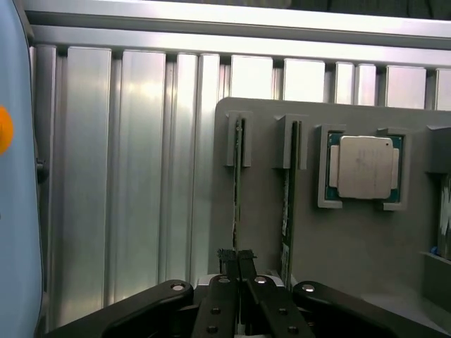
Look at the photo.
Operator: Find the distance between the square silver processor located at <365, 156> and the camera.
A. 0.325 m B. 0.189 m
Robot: B.
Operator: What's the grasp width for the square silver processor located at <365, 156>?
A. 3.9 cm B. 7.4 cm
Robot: A.
